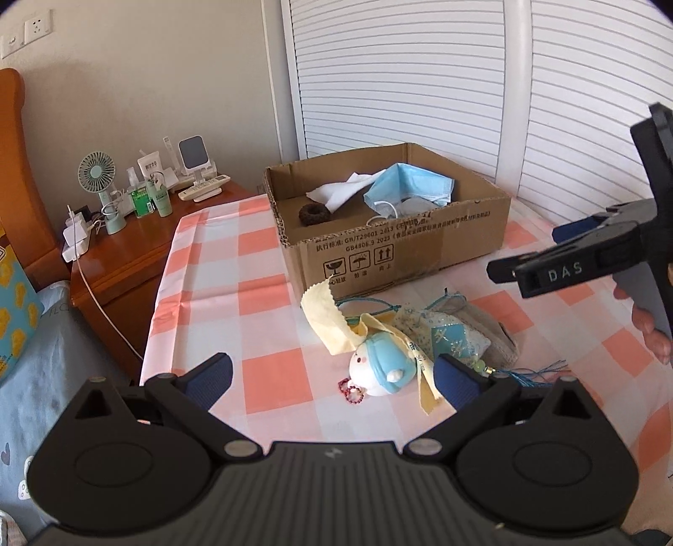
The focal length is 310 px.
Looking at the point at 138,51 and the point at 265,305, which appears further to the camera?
the point at 138,51

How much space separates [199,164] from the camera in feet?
2.254

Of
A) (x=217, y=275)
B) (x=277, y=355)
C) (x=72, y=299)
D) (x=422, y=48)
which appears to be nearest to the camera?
(x=277, y=355)

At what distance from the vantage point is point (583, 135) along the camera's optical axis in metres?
0.336

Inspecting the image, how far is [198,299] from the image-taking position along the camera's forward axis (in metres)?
0.331

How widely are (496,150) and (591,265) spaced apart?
0.499m

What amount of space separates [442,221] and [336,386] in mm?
183

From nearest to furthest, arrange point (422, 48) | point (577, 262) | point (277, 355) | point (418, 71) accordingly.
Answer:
1. point (577, 262)
2. point (277, 355)
3. point (422, 48)
4. point (418, 71)

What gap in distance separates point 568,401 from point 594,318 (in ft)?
0.916

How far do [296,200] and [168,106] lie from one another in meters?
0.651

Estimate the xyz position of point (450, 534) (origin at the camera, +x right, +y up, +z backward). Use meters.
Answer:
(0.019, -0.040, -0.035)

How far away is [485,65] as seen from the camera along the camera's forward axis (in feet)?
1.424

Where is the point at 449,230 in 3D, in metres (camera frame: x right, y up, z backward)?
(0.118, 0.053, -0.300)

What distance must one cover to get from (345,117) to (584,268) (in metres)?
0.836

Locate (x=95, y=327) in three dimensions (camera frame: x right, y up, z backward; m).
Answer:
(-0.499, -0.093, -0.514)

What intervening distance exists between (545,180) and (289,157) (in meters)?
0.887

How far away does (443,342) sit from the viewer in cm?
22.8

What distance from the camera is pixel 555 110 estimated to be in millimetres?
354

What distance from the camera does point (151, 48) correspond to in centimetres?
60.0

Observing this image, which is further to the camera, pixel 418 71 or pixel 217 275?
pixel 418 71

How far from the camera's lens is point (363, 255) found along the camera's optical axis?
0.938ft

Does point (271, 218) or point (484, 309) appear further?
point (271, 218)

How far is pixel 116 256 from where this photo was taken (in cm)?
55.0
